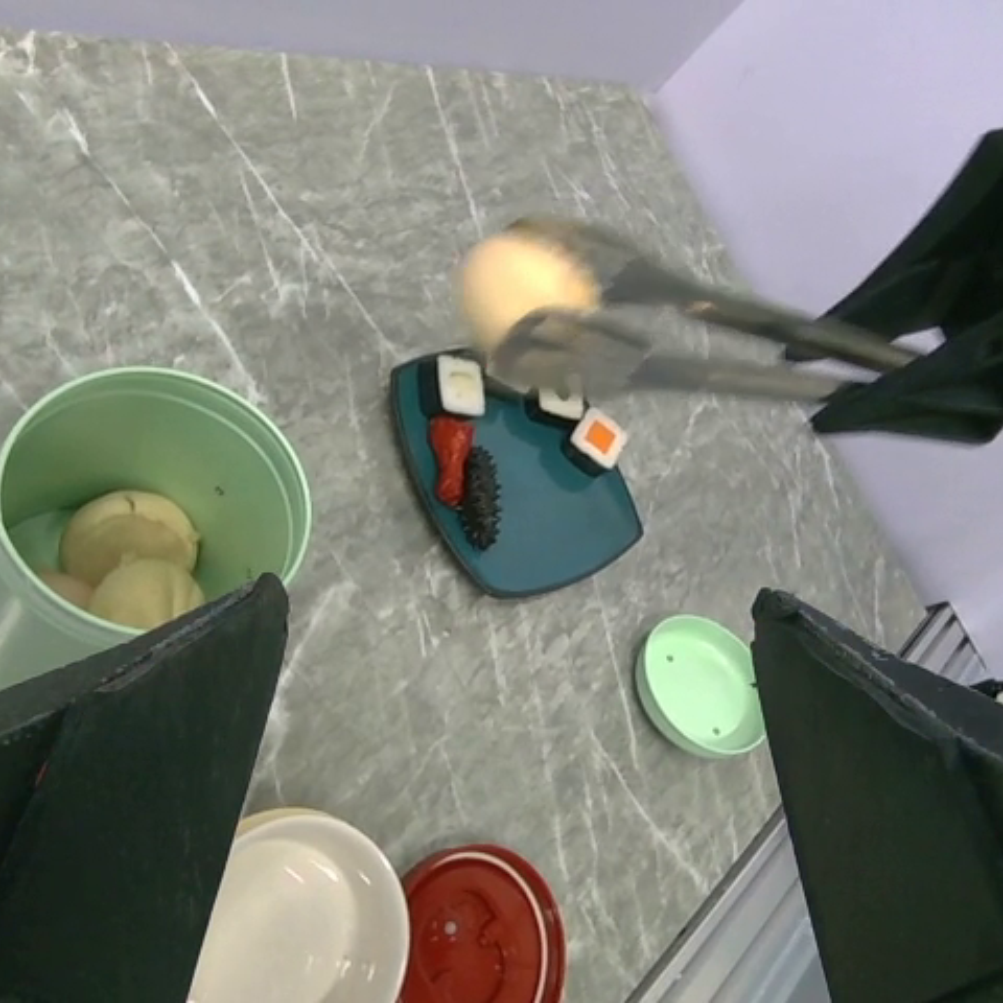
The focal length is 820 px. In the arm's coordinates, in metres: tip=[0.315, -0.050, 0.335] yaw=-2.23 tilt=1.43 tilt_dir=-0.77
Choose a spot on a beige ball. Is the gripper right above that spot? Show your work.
Beige ball: pixel (126, 523)
Going straight down, the gripper lands at: (132, 815)
Gap right in the image ≈ -0.043 m
Gap up in the image ≈ 0.111 m
Image right, in the arm's axes = (cos(yaw), sin(yaw)) = (cos(-2.23), sin(-2.23)) = (-0.612, -0.790)
Image up, in the arm's axes = (-sin(yaw), cos(yaw)) = (0.790, -0.612)
Move = gap right × image right + gap up × image up = -0.043 × (-0.612, -0.790) + 0.111 × (0.790, -0.612) = (0.114, -0.034) m
Target = tip + move = (0.315, -0.050) + (0.114, -0.034) = (0.429, -0.084) m
Distance to move = √(0.114² + (-0.034)²) = 0.119 m
Lined up (within 0.02 m)? 0.119 ≥ 0.02, so no
